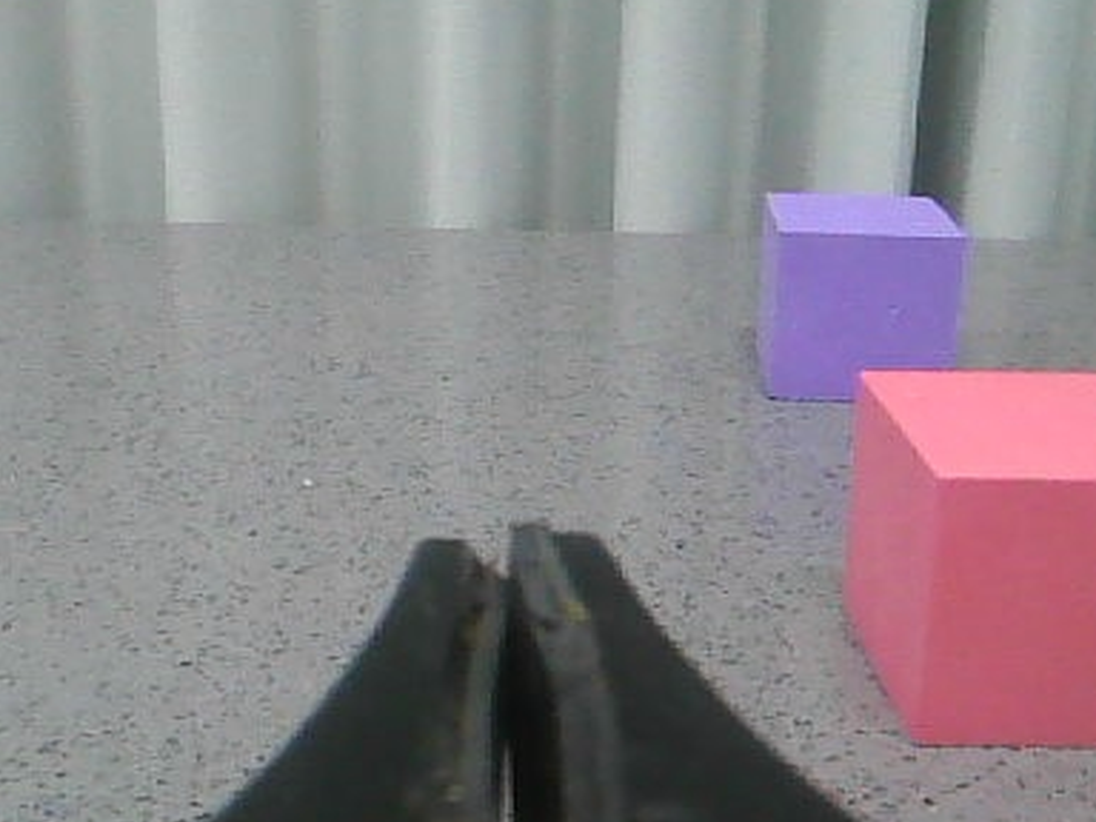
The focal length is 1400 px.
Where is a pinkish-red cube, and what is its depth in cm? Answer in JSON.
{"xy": [1034, 555], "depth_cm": 27.8}
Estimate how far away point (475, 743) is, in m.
0.086
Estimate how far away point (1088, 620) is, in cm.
28.2
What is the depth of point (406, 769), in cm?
8.0
